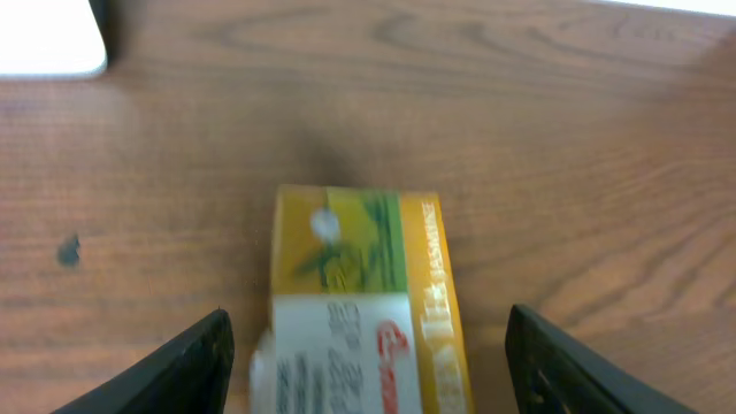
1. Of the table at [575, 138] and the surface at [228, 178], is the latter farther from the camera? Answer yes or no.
no
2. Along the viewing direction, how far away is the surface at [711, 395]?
about 23.0cm
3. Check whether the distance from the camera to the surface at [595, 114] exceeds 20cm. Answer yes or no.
yes
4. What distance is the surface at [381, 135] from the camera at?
about 26.8cm
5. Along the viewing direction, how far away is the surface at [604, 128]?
about 33.3cm
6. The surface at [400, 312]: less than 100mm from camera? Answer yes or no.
yes
